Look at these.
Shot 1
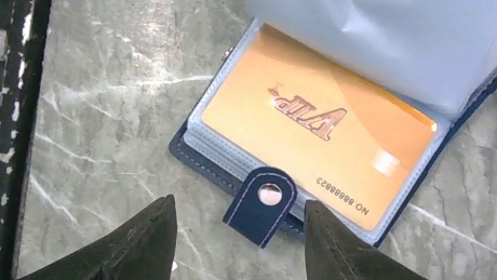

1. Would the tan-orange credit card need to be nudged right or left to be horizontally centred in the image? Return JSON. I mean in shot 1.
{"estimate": "left"}
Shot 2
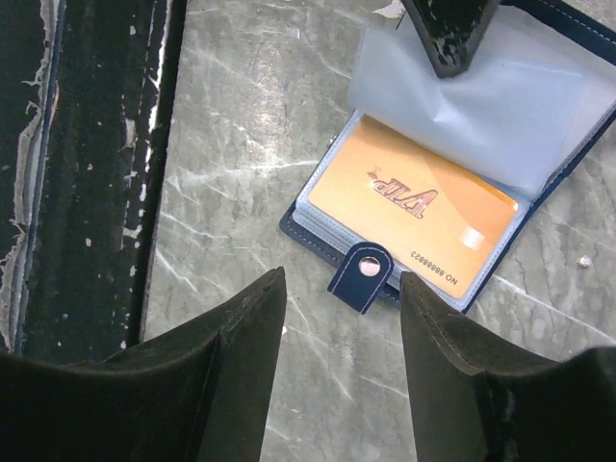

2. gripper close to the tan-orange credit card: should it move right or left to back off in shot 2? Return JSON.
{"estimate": "left"}
